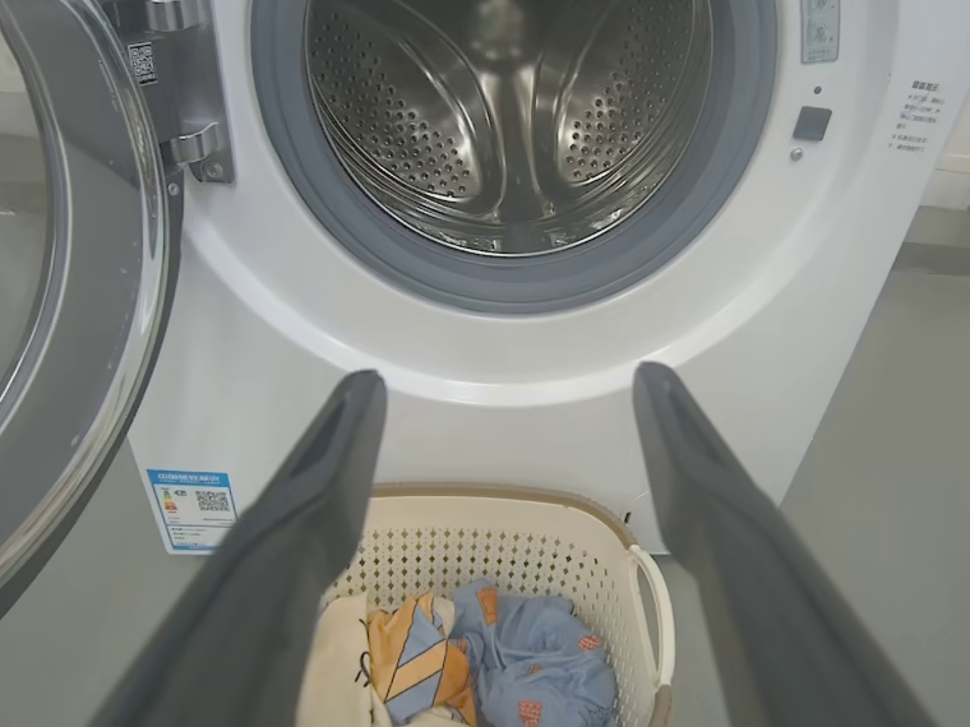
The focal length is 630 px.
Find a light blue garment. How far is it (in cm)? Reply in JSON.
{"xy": [546, 684], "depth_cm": 44.0}
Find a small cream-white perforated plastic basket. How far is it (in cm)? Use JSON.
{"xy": [451, 533], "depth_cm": 53.3}
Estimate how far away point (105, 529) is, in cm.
59.2
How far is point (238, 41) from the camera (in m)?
0.360
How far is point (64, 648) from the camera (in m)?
0.493
